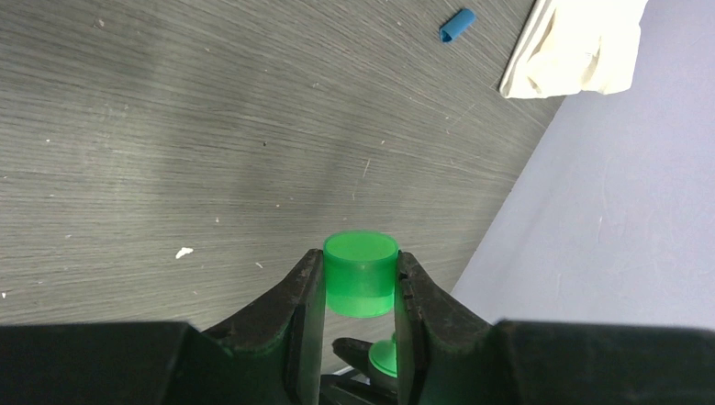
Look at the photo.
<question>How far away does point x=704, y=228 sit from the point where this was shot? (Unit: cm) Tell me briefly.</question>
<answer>Estimated at 50.7 centimetres.</answer>
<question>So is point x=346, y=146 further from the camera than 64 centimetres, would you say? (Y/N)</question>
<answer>N</answer>
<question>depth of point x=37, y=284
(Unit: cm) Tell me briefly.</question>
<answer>I'd say 19.1 centimetres.</answer>
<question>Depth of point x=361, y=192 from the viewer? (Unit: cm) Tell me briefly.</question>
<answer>Around 34.1 centimetres.</answer>
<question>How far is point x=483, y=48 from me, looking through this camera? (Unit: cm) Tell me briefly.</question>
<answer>Close to 36.0 centimetres.</answer>
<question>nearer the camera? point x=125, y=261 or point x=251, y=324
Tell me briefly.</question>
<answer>That would be point x=251, y=324.</answer>
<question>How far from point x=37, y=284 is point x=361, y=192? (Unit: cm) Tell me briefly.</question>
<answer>Close to 22.4 centimetres.</answer>
